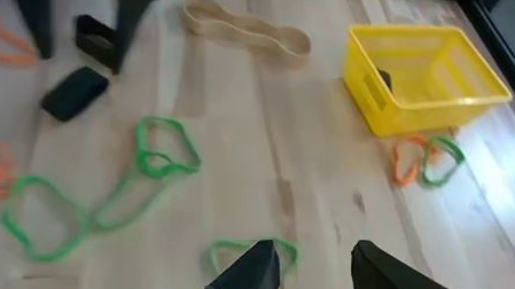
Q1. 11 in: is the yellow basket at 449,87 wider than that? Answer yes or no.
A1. No.

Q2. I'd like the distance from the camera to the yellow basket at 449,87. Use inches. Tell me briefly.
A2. In this image, the depth of the yellow basket at 449,87 is roughly 17.2 in.

